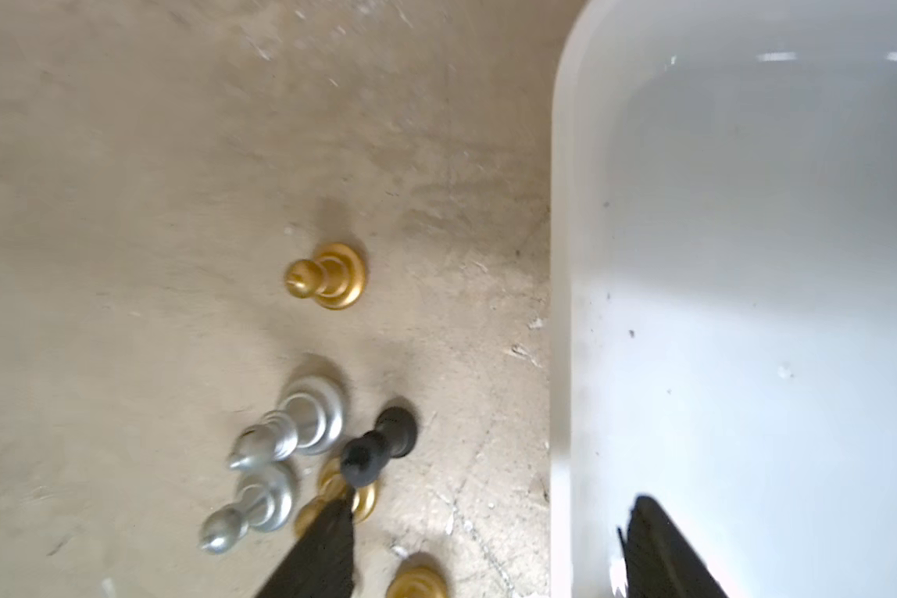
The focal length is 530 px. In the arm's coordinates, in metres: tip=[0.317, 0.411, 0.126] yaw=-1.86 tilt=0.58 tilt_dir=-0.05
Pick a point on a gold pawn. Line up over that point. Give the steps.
Gold pawn: pixel (326, 277)
Going straight down, the gripper lands at: (532, 396)
Error right in the picture ≈ -0.071 m
Error up in the picture ≈ 0.042 m
Picture right, in the arm's axes = (cos(yaw), sin(yaw)) = (cos(-1.86), sin(-1.86)) = (-0.285, -0.958)
Picture up, in the arm's axes = (-sin(yaw), cos(yaw)) = (0.958, -0.285)
Move = error right × picture right + error up × picture up = -0.071 × (-0.285, -0.958) + 0.042 × (0.958, -0.285) = (0.060, 0.056) m
Goal = tip + move = (0.317, 0.411) + (0.060, 0.056) = (0.377, 0.467) m
Length of the move = √(0.060² + 0.056²) = 0.082 m
Lined up already (within 0.02 m)? 0.082 ≥ 0.02, so no
